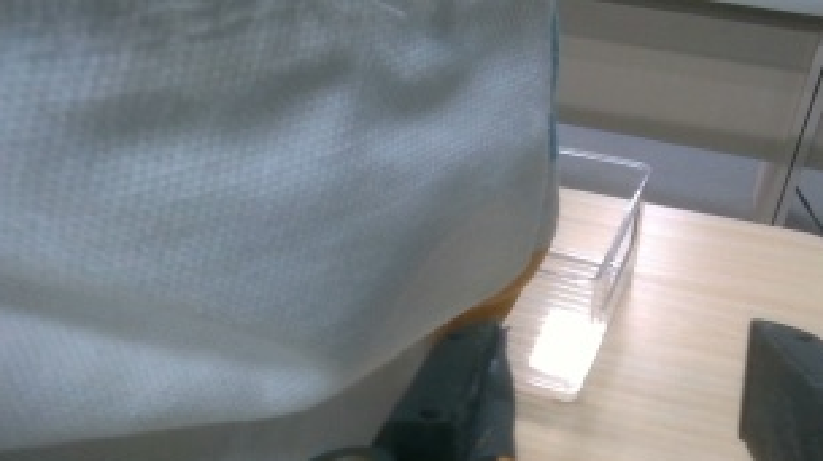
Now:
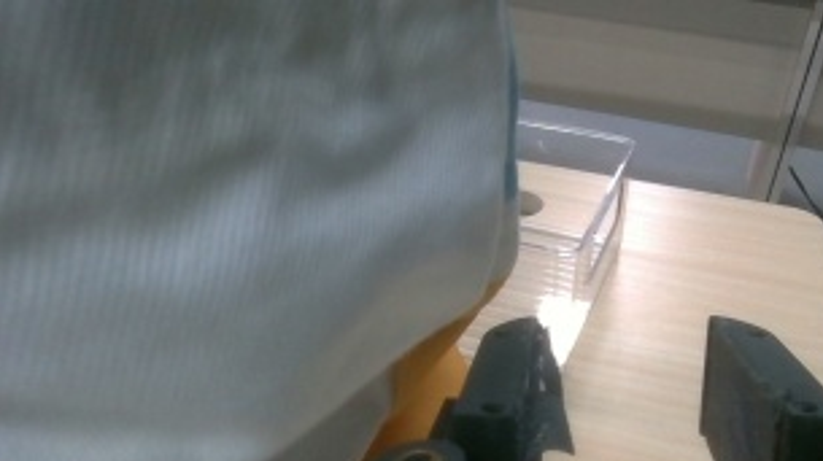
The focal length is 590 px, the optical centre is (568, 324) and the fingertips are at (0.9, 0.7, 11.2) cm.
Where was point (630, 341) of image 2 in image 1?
[644, 366]
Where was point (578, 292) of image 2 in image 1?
[595, 317]
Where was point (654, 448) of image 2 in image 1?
out of view
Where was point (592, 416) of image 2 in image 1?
[607, 443]
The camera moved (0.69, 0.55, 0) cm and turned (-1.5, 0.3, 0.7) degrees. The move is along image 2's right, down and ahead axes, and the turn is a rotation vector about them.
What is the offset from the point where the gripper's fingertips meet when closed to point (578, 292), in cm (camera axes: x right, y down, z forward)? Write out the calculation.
In image 1: (595, 317)
Lens distortion: small, but the parallax is too slight for a reliable depth
Depth ≈ 37.8 cm
Right of the camera = (x − centre x) × depth / focal length = (578 − 568) × 37.8 / 590 = 0.6 cm
Down from the camera = (y − centre y) × depth / focal length = (292 − 324) × 37.8 / 590 = -2.1 cm
From the fingertips = (right, down, depth) − fingertips = (0.6, -2.1, 37.8) − (0.9, 0.7, 11.2) = (-0.3, -2.8, 26.6) cm
Would closing now pinch that exact spot? no
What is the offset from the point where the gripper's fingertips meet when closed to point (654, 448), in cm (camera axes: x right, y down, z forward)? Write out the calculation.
In image 1: out of view, so can't triangulate
Depth ≈ 28.9 cm
Right of the camera = (x − centre x) × depth / focal length = (654 − 568) × 28.9 / 590 = 4.2 cm
Down from the camera = (y − centre y) × depth / focal length = (448 − 324) × 28.9 / 590 = 6.1 cm
From the fingertips = (right, down, depth) − fingertips = (4.2, 6.1, 28.9) − (0.9, 0.7, 11.2) = (3.3, 5.4, 17.7) cm
Would closing now pinch that exact spot? no
